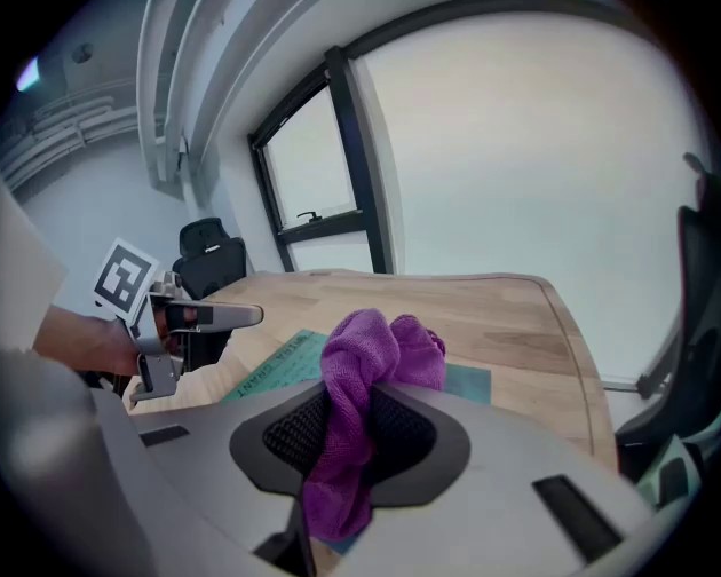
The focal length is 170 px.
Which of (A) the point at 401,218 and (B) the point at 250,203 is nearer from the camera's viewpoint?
(A) the point at 401,218

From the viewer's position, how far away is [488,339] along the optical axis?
20.0cm

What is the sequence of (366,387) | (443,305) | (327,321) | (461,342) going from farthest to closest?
(327,321) → (443,305) → (461,342) → (366,387)

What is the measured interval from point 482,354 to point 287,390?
22.0 cm

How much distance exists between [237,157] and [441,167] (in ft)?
4.392

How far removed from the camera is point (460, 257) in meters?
0.691

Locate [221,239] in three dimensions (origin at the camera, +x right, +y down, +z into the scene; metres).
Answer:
(-0.871, -0.313, 0.891)

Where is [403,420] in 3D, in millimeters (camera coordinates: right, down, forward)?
(21, 62, 68)

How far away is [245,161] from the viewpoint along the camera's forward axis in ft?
3.186

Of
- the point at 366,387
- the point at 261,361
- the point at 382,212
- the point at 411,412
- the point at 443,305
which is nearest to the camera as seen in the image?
the point at 411,412

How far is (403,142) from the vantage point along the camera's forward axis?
59.5 centimetres

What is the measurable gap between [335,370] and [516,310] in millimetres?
301

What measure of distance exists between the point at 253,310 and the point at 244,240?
1201 mm

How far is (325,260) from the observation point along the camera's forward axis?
1126 mm

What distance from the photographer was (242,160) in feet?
3.117

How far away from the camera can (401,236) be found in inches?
32.24

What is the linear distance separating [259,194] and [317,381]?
4.861ft

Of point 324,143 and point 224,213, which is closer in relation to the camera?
point 324,143

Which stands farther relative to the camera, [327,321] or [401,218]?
[401,218]

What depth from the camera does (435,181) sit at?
61.0 centimetres

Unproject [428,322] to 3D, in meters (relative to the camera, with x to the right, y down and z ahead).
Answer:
(0.110, 0.054, 0.264)

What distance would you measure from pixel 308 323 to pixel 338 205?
2.609ft

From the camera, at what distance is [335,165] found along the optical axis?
0.808 meters
